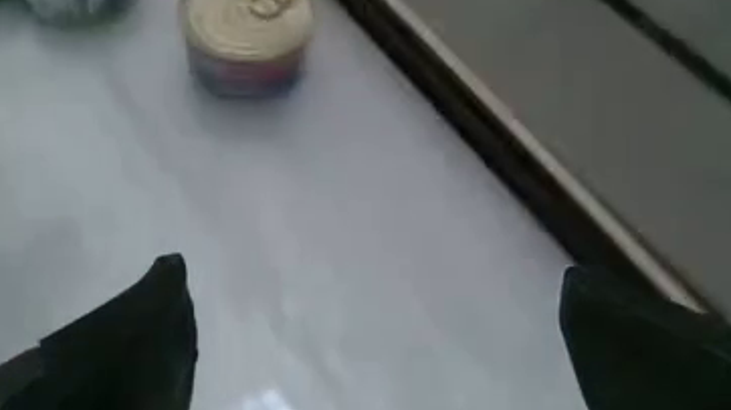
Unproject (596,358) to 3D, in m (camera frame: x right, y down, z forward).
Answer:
(0.033, 0.022, 0.097)

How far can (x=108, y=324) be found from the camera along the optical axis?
79mm

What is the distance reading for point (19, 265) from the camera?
0.335 m

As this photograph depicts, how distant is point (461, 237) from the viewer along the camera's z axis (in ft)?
1.254

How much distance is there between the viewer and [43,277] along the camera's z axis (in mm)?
334

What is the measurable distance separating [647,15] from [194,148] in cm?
171.7

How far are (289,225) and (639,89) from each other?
1490 millimetres

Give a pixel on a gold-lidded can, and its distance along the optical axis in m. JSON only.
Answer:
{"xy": [245, 23], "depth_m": 0.396}

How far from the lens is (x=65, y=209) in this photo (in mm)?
355

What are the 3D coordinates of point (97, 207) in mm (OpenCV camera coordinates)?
(-151, 1, 358)

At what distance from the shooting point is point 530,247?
385 mm

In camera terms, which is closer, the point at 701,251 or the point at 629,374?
the point at 629,374

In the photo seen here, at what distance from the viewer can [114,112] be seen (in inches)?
15.43

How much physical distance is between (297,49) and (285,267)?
13.5cm

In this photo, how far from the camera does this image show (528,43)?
1668 mm

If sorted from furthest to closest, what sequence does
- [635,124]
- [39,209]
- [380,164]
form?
1. [635,124]
2. [380,164]
3. [39,209]

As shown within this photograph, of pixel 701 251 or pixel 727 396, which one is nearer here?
pixel 727 396

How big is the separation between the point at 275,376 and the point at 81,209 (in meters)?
0.144
